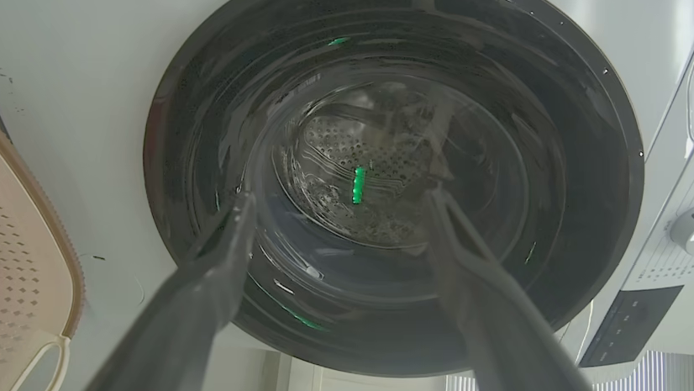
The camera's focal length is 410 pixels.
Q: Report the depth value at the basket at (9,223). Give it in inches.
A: 16.4 inches.
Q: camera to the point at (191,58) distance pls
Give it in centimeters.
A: It's 37.3 centimeters away.
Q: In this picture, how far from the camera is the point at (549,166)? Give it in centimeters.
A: I'd say 38.8 centimeters.
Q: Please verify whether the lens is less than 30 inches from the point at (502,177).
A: Yes.
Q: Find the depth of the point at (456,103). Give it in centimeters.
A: That's 42.0 centimeters.
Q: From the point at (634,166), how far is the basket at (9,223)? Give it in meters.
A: Around 0.610 meters, point to point.
